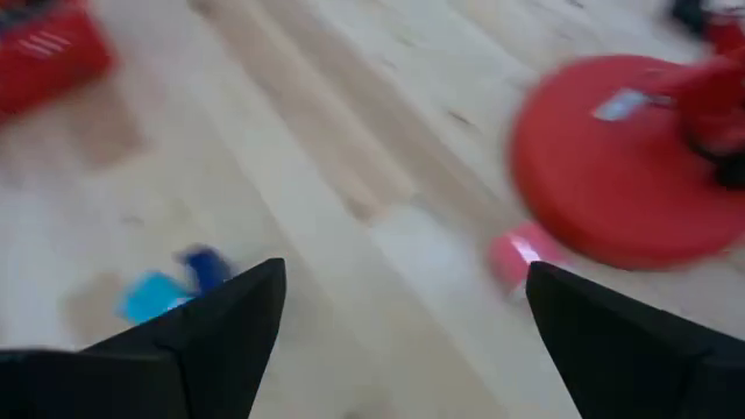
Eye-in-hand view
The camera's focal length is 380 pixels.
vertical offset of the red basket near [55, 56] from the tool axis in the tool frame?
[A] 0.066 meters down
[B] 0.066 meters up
B
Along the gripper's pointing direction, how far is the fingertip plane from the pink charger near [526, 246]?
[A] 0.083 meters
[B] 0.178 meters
A
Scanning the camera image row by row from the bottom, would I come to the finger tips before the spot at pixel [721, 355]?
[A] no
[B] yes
A
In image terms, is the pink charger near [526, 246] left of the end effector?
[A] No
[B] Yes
A
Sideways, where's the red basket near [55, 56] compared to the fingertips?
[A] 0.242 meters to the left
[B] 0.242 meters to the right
A
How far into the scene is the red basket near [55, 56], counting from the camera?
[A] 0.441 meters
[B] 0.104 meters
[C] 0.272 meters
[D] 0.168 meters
C
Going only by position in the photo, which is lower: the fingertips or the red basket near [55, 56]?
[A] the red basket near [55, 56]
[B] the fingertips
B
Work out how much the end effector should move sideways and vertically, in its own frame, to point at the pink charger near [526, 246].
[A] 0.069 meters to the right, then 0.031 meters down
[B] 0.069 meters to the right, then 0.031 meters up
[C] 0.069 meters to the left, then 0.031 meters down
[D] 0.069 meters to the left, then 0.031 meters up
A
